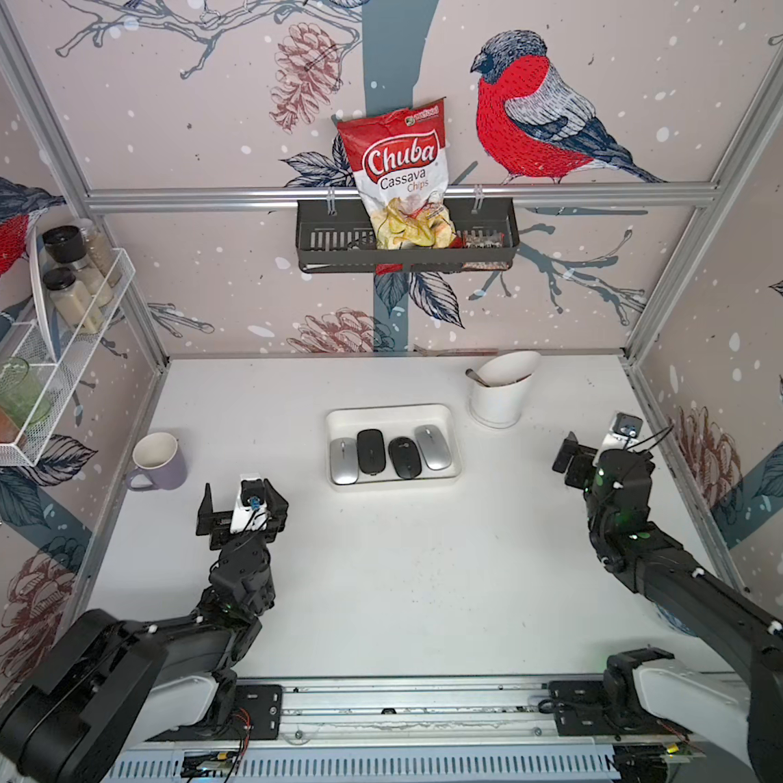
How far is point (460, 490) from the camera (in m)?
0.992
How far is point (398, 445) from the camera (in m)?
1.023
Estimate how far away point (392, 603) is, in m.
0.858
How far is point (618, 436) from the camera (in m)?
0.731
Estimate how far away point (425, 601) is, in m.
0.852
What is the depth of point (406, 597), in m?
0.865
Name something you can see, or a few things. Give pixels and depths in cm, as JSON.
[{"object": "red Chuba chips bag", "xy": [408, 209], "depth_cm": 86.7}, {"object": "black hanging wire basket", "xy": [334, 236], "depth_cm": 95.0}]
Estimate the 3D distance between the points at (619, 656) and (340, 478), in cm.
55.2
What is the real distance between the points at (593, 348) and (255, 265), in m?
0.848
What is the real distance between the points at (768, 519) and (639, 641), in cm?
31.9
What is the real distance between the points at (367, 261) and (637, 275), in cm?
64.9
